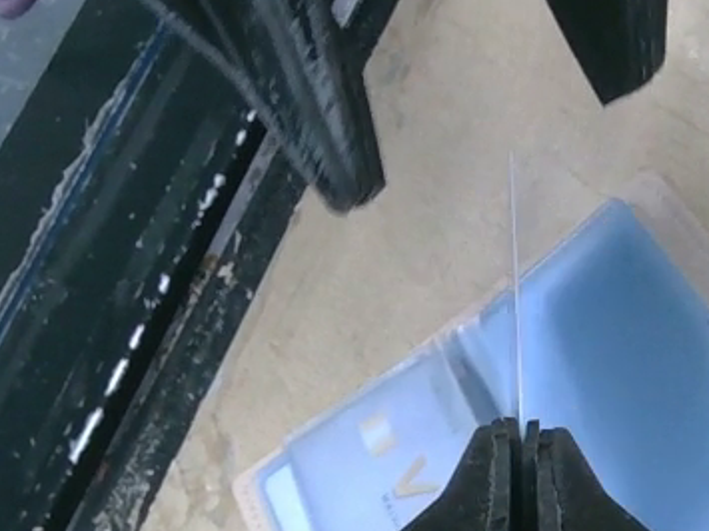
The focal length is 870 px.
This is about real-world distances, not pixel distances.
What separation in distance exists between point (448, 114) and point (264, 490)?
0.427 ft

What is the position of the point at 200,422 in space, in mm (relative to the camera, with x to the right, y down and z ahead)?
(-48, 51, 299)

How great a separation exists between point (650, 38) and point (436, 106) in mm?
147

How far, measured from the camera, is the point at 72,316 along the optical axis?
1.105ft

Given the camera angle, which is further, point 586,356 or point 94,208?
point 94,208

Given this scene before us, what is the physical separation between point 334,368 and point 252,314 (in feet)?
0.13

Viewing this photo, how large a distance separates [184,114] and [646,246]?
0.19m

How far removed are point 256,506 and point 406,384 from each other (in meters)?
0.06

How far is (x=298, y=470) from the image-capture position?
0.849 ft

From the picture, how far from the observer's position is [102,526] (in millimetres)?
308

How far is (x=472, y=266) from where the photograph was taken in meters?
0.26

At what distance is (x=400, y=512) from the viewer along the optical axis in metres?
0.24

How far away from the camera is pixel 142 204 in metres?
0.34

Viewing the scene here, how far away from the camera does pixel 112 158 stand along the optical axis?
352 millimetres

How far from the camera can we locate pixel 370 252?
28.4 cm

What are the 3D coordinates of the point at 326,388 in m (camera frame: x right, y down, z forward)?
(-0.007, 0.038, 0.277)

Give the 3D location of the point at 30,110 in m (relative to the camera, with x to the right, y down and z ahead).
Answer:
(-0.126, -0.062, 0.382)

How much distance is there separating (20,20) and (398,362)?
0.810ft

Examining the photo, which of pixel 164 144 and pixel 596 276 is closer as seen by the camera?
pixel 596 276

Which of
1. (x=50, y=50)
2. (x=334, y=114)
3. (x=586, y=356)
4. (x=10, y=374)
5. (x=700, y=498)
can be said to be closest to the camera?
(x=334, y=114)

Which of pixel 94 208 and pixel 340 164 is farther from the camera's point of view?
pixel 94 208

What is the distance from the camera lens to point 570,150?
0.845 feet

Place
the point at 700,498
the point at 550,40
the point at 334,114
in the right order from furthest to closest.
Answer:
the point at 550,40 → the point at 700,498 → the point at 334,114
